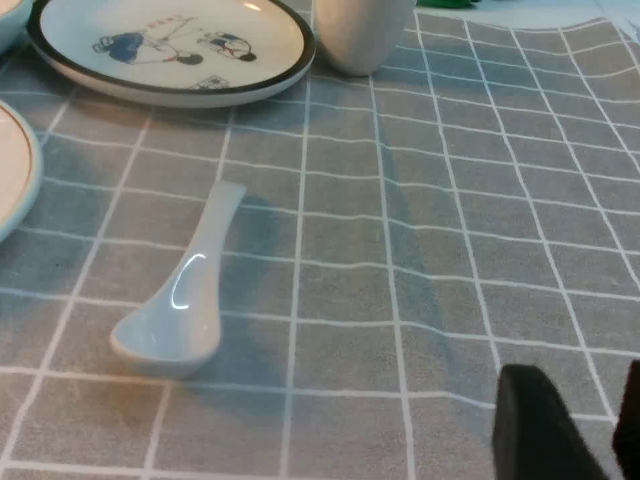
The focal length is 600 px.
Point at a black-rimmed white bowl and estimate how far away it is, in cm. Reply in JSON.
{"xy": [185, 54], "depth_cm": 43.4}
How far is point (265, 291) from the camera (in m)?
0.294
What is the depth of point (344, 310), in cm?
29.5
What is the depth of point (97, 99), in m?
0.383
